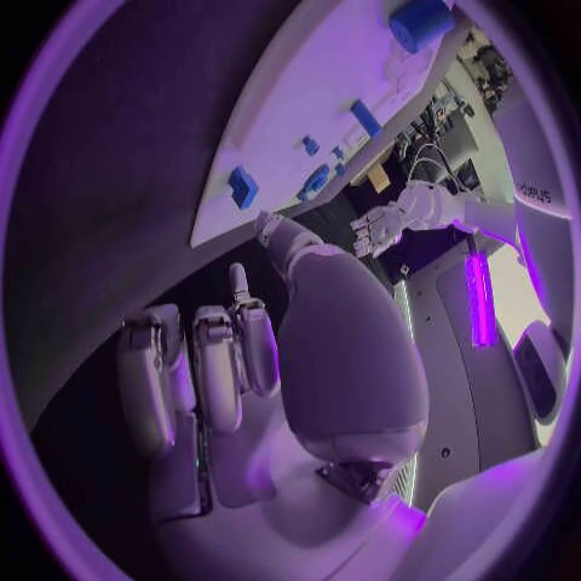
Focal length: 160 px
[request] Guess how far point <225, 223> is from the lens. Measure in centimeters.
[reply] I'd estimate 20 centimeters.
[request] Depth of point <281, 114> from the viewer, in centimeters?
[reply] The camera is 9 centimeters from point <281, 114>.
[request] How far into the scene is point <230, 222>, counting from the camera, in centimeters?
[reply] Close to 21 centimeters.
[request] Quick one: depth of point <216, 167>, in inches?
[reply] Depth: 4 inches.
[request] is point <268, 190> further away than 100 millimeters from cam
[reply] Yes.
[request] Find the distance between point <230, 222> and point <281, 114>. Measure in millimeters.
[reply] 141 millimeters
